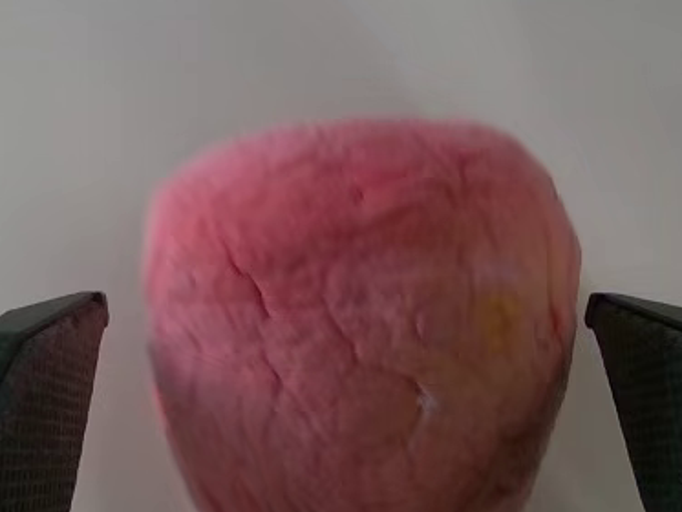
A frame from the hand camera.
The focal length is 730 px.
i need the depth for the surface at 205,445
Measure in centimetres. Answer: 8.4 cm
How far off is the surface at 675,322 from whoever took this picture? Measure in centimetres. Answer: 8.4 cm
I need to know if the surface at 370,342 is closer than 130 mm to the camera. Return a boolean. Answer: True
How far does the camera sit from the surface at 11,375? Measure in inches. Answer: 2.7 in
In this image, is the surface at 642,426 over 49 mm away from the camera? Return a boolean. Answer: True
